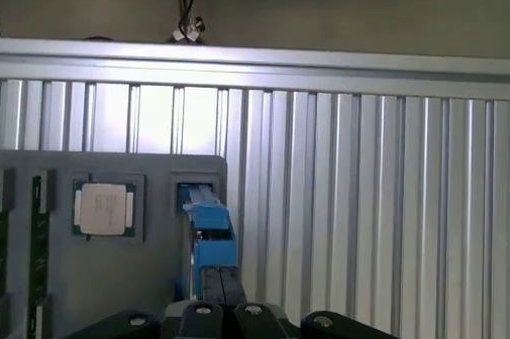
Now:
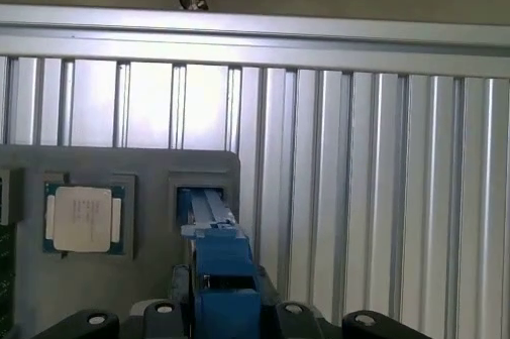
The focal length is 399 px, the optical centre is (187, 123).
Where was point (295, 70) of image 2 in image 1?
[272, 91]
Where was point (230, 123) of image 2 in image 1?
[220, 134]
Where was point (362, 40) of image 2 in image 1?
[324, 67]
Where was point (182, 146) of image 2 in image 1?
[181, 152]
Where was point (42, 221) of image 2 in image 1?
[71, 210]
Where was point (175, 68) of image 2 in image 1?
[175, 89]
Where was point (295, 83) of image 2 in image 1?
[271, 102]
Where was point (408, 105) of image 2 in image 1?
[361, 119]
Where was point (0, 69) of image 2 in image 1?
[36, 90]
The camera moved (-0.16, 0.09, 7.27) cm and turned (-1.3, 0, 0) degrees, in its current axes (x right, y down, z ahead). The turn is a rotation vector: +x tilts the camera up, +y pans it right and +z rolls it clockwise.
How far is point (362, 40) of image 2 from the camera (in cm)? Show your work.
Match in image 1: (324, 67)
Lens distortion: small
With the camera's turn undone = (324, 67) rotated by (1.3, 0, 0) degrees = (324, 58)
Parallax in x = 324 - 362 = -38 px
Pixels from centre = 324 - 187 = 137 px
Depth = (focal length * move right - pixels from centre * move ahead) / parallax = (399 * (-0.16) - 137 * 7.27) / (-38) = (-63.84 - 995.99) / (-38) = -1059.83 / (-38) = 27.9 cm
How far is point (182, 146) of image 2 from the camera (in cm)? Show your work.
Match in image 1: (181, 152)
Lens distortion: small
With the camera's turn undone = (181, 152) rotated by (1.3, 0, 0) degrees = (181, 143)
Parallax in y = 143 - 146 = -3 px, too small to triangulate
Estimated depth ≈ 27.9 cm
